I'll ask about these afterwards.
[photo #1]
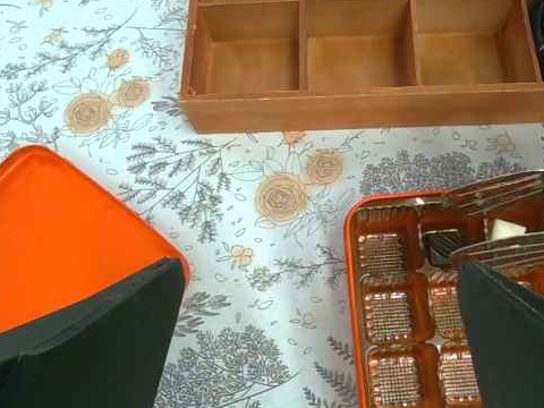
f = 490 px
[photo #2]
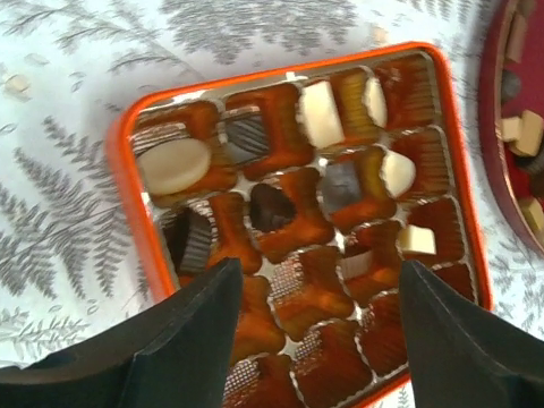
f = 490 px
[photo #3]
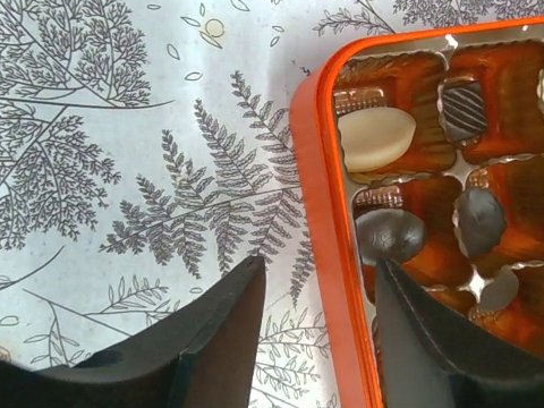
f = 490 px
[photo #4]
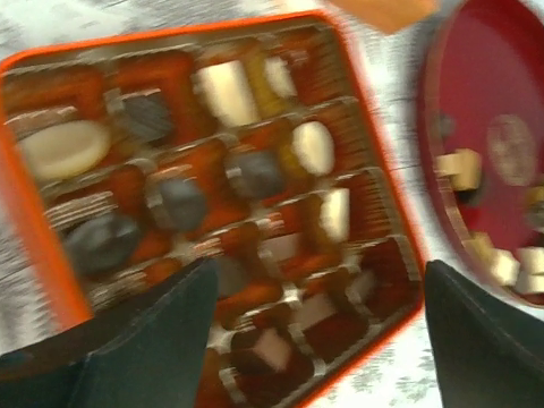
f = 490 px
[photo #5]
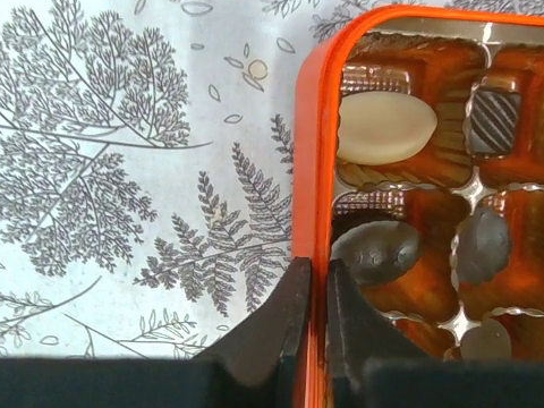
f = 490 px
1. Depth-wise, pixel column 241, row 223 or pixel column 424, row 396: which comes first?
pixel column 424, row 396
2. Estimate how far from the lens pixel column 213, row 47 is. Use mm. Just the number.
191
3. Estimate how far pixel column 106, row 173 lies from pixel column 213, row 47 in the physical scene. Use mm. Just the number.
65
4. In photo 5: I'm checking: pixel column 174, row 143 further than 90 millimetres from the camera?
Yes.
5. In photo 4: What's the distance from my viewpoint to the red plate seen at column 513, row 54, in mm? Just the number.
476
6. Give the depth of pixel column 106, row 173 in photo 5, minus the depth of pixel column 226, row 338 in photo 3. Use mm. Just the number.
108
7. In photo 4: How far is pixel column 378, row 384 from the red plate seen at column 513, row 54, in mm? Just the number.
362
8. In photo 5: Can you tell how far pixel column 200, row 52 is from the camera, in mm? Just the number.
192
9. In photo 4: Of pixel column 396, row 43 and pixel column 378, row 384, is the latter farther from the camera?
No.
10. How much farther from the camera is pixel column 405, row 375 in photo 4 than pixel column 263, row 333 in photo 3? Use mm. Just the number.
127
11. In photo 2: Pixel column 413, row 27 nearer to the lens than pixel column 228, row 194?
No.
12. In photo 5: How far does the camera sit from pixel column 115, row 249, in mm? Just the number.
206
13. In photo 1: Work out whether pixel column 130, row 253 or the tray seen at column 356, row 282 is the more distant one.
pixel column 130, row 253
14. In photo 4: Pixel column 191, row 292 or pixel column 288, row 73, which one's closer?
pixel column 191, row 292
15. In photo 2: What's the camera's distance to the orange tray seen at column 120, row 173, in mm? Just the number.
224
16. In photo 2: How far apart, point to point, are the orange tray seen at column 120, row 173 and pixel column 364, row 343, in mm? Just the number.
165
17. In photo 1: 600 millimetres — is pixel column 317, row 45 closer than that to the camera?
Yes.
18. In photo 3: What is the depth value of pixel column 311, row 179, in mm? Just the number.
184
